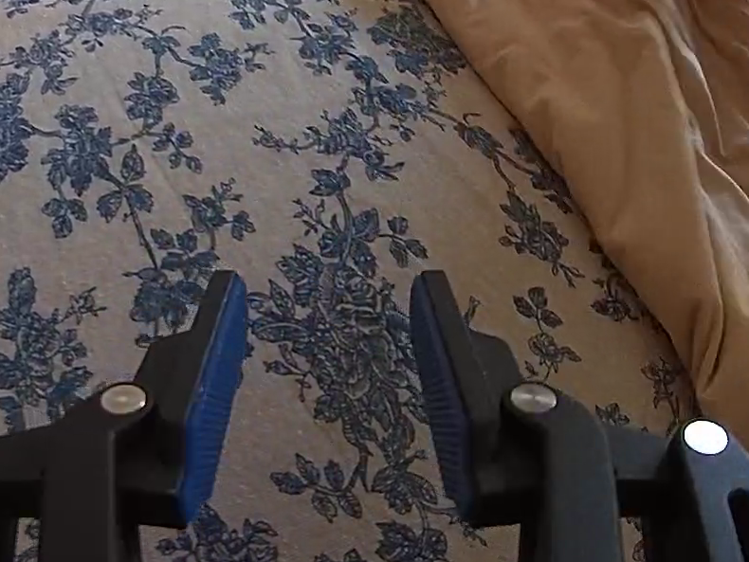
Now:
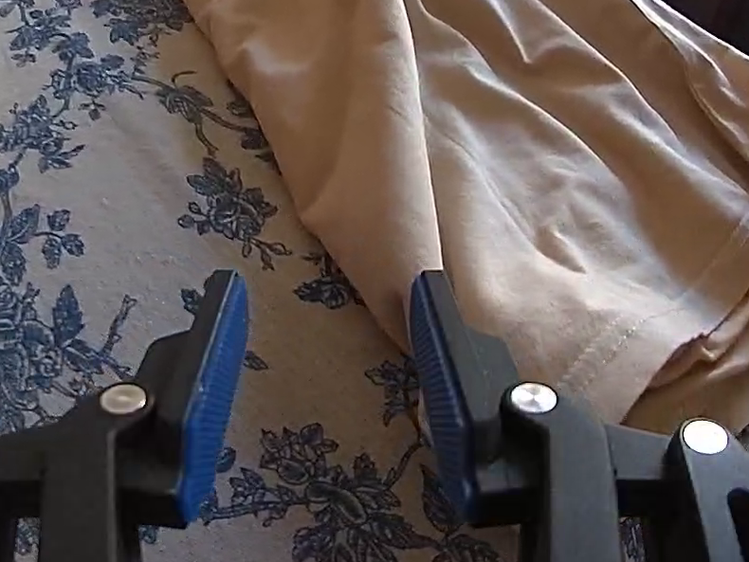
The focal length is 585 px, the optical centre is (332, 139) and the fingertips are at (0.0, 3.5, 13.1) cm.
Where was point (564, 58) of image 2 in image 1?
out of view
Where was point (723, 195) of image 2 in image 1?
out of view
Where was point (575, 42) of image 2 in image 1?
out of view
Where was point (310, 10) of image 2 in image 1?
[593, 74]
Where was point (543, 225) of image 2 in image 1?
out of view
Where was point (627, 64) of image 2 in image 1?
out of view
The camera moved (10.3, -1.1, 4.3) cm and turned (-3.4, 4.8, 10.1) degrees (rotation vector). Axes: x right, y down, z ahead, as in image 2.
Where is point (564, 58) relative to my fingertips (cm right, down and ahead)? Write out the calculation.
In image 1: out of view, so can't triangulate
Depth by eye ≈ 23.4 cm
Right of the camera ≈ 9.9 cm
Down from the camera ≈ -3.5 cm
From the fingertips = (right, down, depth) - fingertips = (9.9, -3.5, 23.4) - (0.0, 3.5, 13.1) = (9.9, -7.0, 10.3) cm
If I closed now, would that point be between the fingertips? no
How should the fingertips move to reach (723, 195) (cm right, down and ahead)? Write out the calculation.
In image 1: out of view, so can't triangulate
Depth by eye ≈ 18.0 cm
Right of the camera ≈ 14.4 cm
Down from the camera ≈ 2.1 cm
From the fingertips = (right, down, depth) - fingertips = (14.4, 2.1, 18.0) - (0.0, 3.5, 13.1) = (14.4, -1.4, 4.9) cm
If I closed now, would that point be between the fingertips? no
